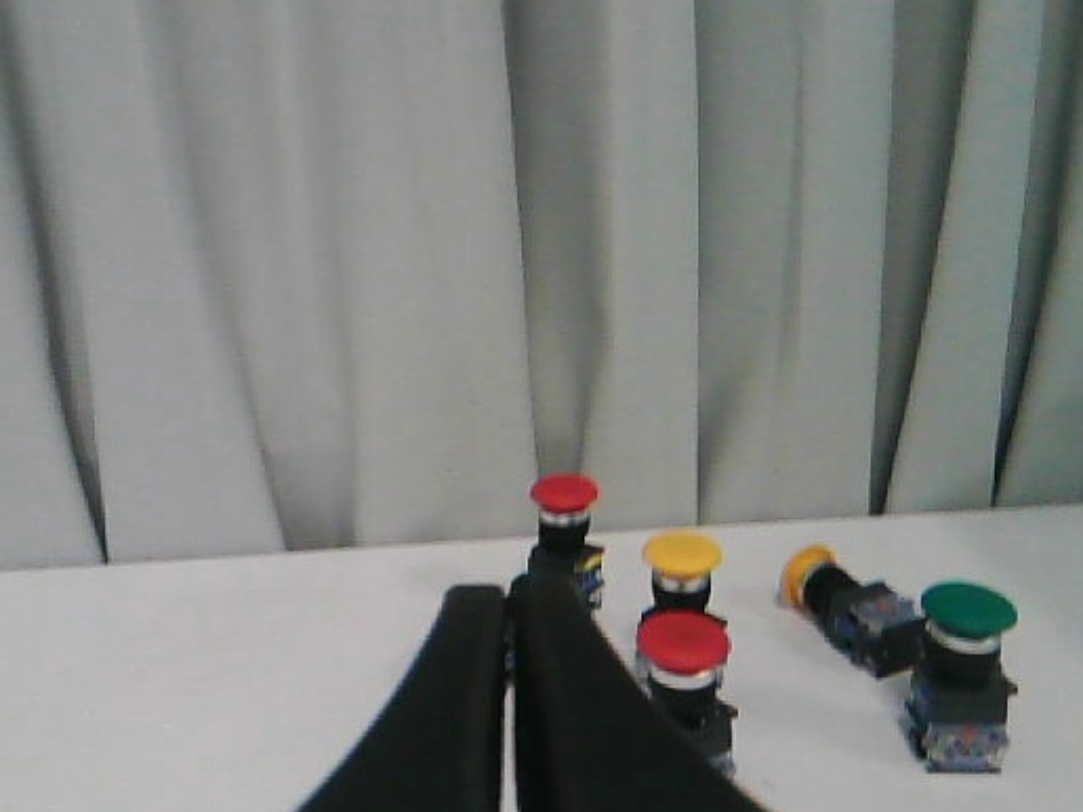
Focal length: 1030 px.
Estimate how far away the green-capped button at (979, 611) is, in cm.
41.2
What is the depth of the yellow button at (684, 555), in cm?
47.4
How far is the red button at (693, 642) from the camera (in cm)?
41.2
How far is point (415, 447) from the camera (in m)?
0.656
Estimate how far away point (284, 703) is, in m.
0.512
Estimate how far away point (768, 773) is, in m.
0.451
